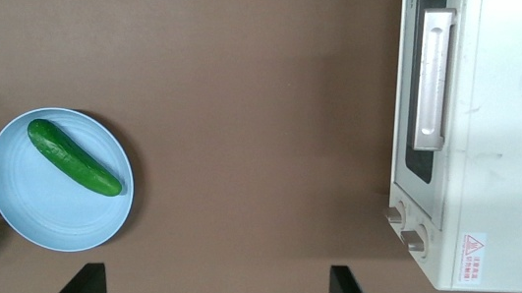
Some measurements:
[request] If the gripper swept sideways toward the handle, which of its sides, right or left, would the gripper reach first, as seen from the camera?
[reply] Left.
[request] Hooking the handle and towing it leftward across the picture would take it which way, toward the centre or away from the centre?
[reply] Toward the centre.
